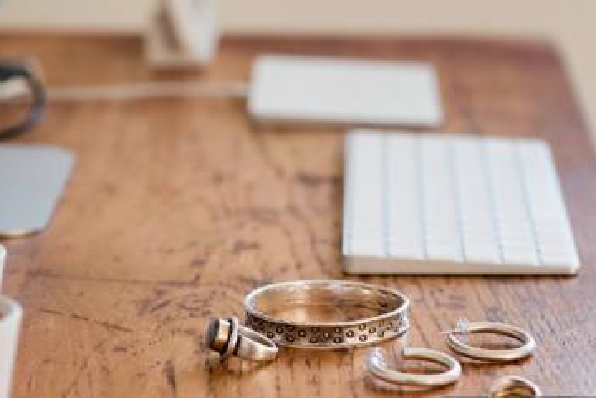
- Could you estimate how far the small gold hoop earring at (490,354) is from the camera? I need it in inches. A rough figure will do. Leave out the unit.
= 38
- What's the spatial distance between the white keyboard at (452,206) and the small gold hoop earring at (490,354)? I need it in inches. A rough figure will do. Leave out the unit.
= 8
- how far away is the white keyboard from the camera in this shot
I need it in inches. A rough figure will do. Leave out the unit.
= 45
